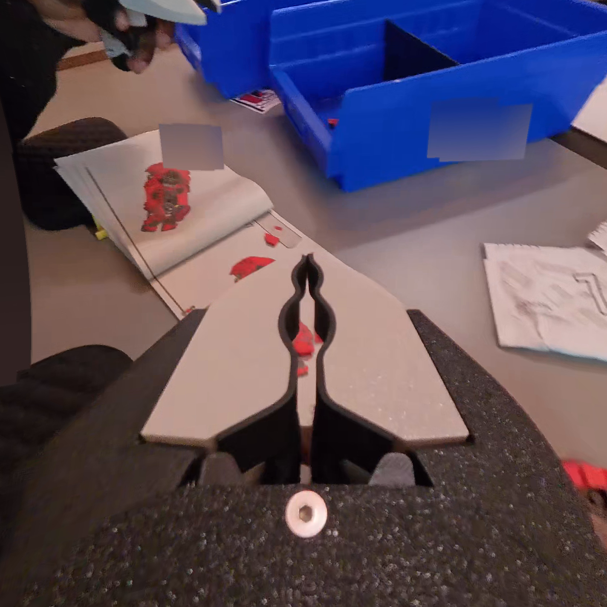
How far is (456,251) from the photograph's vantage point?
0.910 ft

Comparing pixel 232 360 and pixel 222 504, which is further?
pixel 232 360

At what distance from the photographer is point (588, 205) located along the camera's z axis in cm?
29.3

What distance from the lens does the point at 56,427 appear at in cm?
20.9

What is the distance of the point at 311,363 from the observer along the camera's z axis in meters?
0.235

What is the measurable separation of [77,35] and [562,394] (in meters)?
0.452

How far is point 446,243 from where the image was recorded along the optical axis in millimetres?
282

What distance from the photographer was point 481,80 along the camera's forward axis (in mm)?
259

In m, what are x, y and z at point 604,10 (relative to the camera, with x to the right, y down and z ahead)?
(0.277, -0.270, 0.288)

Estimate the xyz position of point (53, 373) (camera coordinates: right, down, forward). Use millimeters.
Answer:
(-160, 44, 229)

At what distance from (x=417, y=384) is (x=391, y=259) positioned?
21.7cm

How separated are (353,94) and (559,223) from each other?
206 mm

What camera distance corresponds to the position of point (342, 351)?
0.270 feet

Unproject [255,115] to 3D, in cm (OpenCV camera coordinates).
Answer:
(-6.1, -24.3, 42.7)

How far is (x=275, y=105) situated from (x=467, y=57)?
0.271 metres

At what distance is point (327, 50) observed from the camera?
0.389 m

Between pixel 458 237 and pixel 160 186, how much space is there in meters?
0.283

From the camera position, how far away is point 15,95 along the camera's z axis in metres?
0.301

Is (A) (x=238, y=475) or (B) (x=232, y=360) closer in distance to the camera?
(A) (x=238, y=475)

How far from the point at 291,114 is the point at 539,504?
0.384m
